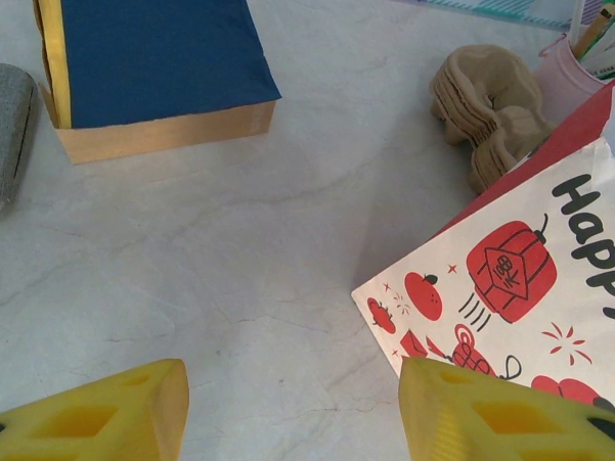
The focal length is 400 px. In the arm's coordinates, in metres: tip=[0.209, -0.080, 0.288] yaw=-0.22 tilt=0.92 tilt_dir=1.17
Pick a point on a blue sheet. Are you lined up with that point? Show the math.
Blue sheet: pixel (154, 52)
Where the gripper would land if it went straight down: (215, 408)
Error right in the picture ≈ -0.092 m
Error up in the picture ≈ 0.341 m
Picture right, in the arm's axes = (cos(yaw), sin(yaw)) = (cos(-0.22), sin(-0.22)) = (0.976, -0.218)
Picture up, in the arm's axes = (-sin(yaw), cos(yaw)) = (0.218, 0.976)
Move = error right * picture right + error up * picture up = -0.092 * (0.976, -0.218) + 0.341 * (0.218, 0.976) = (-0.015, 0.353) m
Target = tip + move = (0.209, -0.080) + (-0.015, 0.353) = (0.194, 0.273) m
Length of the move = sqrt((-0.015)^2 + 0.353^2) = 0.353 m
Lined up (within 0.02 m)? 0.353 >= 0.02, so no
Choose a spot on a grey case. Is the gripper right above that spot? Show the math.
Grey case: pixel (3, 99)
Where the gripper would land if it went straight down: (215, 408)
Error right in the picture ≈ -0.213 m
Error up in the picture ≈ 0.256 m
Picture right, in the arm's axes = (cos(yaw), sin(yaw)) = (cos(-0.22), sin(-0.22)) = (0.976, -0.218)
Picture up, in the arm's axes = (-sin(yaw), cos(yaw)) = (0.218, 0.976)
Move = error right * picture right + error up * picture up = -0.213 * (0.976, -0.218) + 0.256 * (0.218, 0.976) = (-0.152, 0.296) m
Target = tip + move = (0.209, -0.080) + (-0.152, 0.296) = (0.057, 0.216) m
Length of the move = sqrt((-0.152)^2 + 0.296^2) = 0.333 m
Lined up (within 0.02 m)? 0.333 >= 0.02, so no
